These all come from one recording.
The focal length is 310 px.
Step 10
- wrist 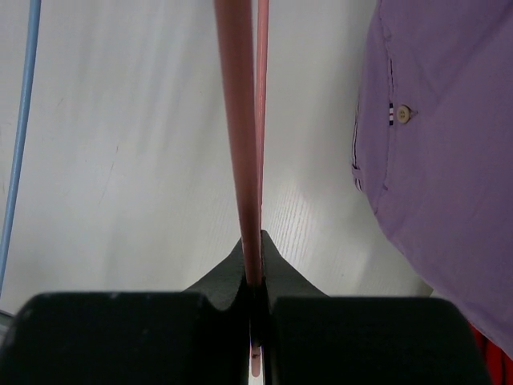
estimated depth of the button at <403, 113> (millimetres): 268
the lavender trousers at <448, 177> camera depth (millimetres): 187
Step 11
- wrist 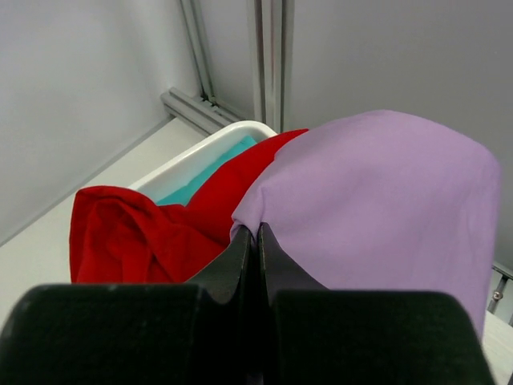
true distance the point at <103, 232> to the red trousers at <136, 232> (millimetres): 30
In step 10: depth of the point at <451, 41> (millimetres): 184
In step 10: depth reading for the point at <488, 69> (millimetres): 155
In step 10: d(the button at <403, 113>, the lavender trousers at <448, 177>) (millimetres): 101
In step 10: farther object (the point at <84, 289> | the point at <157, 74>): point at <84, 289>
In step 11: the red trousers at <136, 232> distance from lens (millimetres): 309
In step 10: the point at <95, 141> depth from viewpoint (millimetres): 456
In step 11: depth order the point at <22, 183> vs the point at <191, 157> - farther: point at <22, 183>
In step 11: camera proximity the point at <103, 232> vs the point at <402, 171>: point at <402, 171>
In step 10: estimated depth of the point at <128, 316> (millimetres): 31
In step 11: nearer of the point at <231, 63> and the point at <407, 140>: point at <407, 140>
